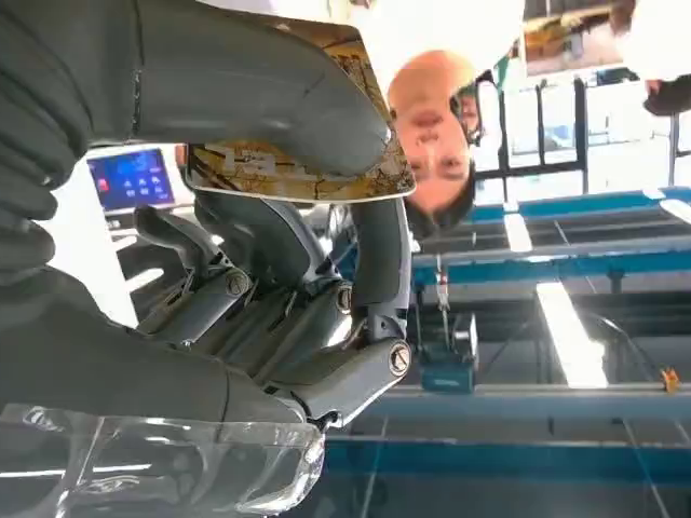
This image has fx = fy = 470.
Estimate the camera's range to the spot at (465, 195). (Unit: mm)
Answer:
814 mm
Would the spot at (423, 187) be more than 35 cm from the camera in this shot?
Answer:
yes
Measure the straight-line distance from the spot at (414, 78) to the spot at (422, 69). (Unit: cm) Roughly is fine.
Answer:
2 cm
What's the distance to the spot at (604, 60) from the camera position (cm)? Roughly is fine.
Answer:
226 cm
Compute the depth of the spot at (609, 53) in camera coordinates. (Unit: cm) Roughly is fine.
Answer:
223 cm
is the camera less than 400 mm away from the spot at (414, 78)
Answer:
no
